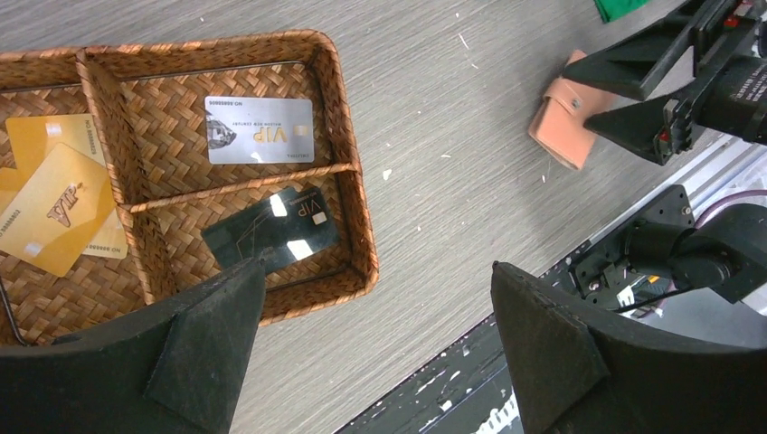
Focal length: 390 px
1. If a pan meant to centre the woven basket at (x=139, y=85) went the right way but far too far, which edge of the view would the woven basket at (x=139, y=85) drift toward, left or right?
Right.
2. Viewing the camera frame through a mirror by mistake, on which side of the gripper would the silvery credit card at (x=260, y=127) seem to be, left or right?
Right.
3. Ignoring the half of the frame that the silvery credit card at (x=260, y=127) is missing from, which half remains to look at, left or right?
Left.
